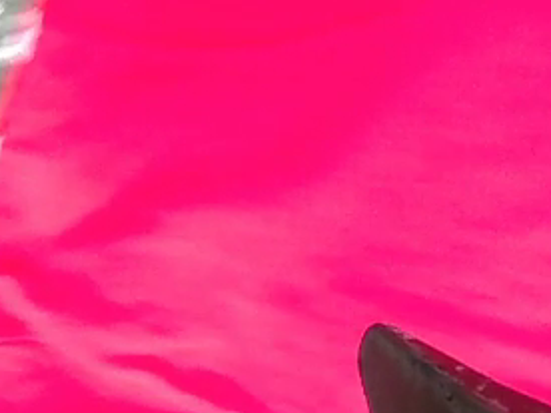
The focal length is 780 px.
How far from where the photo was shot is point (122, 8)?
0.223 m

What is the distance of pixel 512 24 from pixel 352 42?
1.77 inches

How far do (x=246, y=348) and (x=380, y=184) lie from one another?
70 millimetres

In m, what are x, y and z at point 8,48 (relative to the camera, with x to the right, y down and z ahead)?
(-0.079, -0.047, 0.225)

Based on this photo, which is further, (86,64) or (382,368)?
(86,64)

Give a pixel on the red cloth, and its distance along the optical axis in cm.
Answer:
(346, 136), 24.2 cm

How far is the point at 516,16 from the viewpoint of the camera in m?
0.235

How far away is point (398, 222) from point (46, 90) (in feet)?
0.383

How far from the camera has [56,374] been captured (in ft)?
0.857

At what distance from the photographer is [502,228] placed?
260 millimetres

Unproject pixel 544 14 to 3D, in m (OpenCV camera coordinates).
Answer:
(0.074, -0.054, 0.236)

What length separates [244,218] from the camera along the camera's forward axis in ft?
0.813

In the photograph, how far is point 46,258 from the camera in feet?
0.808

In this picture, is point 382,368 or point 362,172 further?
point 362,172

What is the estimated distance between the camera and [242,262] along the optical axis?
253 mm

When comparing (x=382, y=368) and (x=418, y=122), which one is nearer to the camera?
(x=382, y=368)

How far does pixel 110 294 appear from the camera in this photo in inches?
9.92

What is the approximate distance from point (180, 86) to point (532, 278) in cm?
13.1
